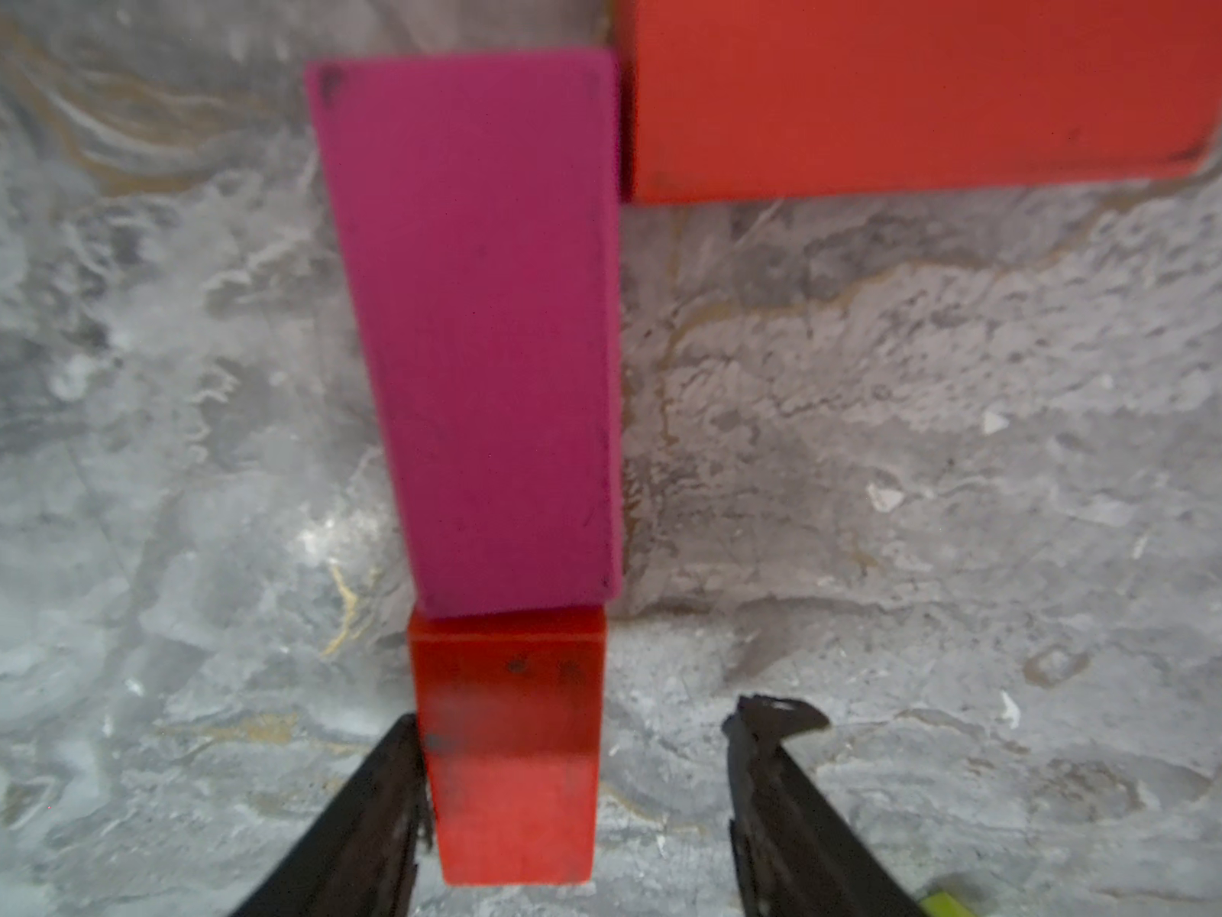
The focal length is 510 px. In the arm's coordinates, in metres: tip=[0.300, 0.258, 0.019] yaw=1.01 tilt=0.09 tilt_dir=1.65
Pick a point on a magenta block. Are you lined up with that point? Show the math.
Magenta block: pixel (479, 318)
Spot straight below the gripper: (584, 745)
Gap right in the picture ≈ -0.013 m
Gap up in the picture ≈ 0.075 m
Picture right, in the arm's axes = (cos(yaw), sin(yaw)) = (cos(1.01), sin(1.01)) = (0.532, 0.847)
Picture up, in the arm's axes = (-sin(yaw), cos(yaw)) = (-0.847, 0.532)
Move = gap right * picture right + gap up * picture up = -0.013 * (0.532, 0.847) + 0.075 * (-0.847, 0.532) = (-0.070, 0.029) m
Goal = tip + move = (0.300, 0.258) + (-0.070, 0.029) = (0.230, 0.287) m
Length of the move = sqrt((-0.070)^2 + 0.029^2) = 0.076 m
Lined up (within 0.02 m)? 0.076 >= 0.02, so no
